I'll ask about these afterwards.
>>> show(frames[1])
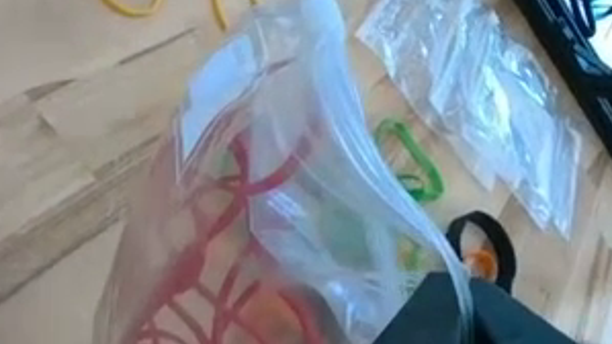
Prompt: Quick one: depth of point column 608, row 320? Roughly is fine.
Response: About 53 centimetres

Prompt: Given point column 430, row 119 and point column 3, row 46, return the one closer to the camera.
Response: Point column 3, row 46

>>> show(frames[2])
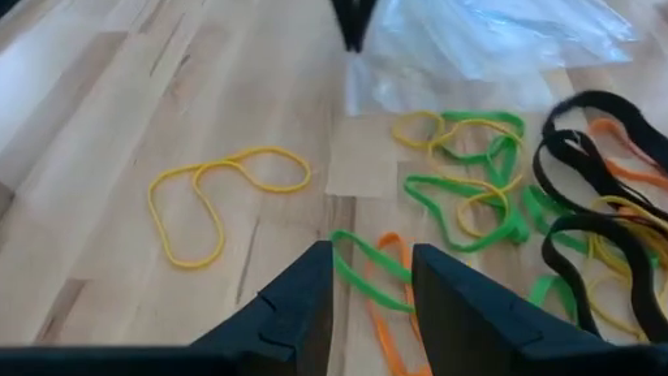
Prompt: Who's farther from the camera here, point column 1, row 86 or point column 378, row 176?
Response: Point column 1, row 86

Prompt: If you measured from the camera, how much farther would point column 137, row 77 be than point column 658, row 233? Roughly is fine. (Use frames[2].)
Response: About 11 centimetres

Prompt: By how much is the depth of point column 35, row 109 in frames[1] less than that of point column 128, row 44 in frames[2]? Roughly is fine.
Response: 7 centimetres

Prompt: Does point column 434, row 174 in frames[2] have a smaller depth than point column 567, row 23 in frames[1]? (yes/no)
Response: Yes

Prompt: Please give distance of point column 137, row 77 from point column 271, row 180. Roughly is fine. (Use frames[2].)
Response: About 15 centimetres

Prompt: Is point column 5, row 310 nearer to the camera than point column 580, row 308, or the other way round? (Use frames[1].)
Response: Point column 5, row 310

